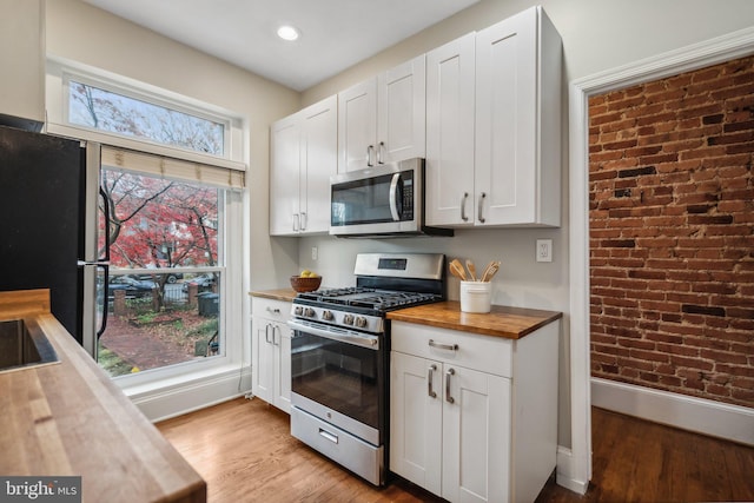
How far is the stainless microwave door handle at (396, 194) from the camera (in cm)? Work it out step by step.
Opposite edges: (395, 173), (395, 221)
Physical size ≈ 27.4 cm
Size in pixels = 221 − 173 = 48 px
Focal length ≈ 370 px
Depth = focal length × physical size ÷ size in pixels = 370 × 27.4 ÷ 48 = 211.2 cm
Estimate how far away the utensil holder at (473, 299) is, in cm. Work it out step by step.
Opposite edges: (475, 281), (475, 313)
Physical size ≈ 16.1 cm
Size in pixels = 313 − 281 = 32 px
Depth = focal length × physical size ÷ size in pixels = 370 × 16.1 ÷ 32 = 186.2 cm
